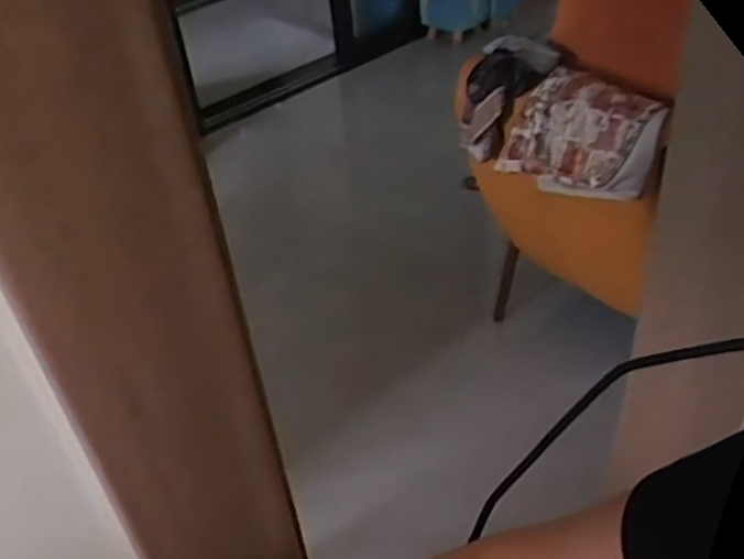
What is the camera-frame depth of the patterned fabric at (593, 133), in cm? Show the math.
Edge pixels: (521, 111), (653, 163)
True size parallel to the image plane ≈ 25.5 cm
Size in the image = √((653 − 521)² + (163 − 111)²) = 142 px
Focal length ≈ 770 px
Depth = focal length × true size / size in the image = 770 × 25.5 / 142 = 138.3 cm
